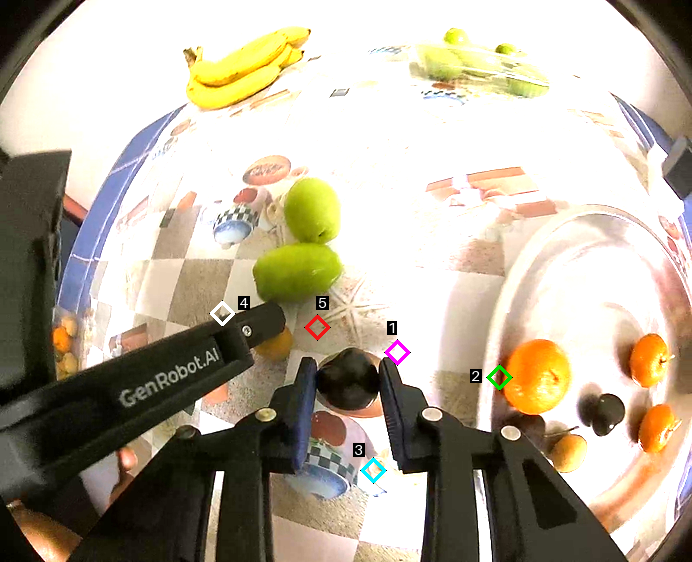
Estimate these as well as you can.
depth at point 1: 15.3 centimetres
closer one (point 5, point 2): point 2
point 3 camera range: 13.3 centimetres
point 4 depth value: 19.1 centimetres
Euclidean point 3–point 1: 7.5 centimetres
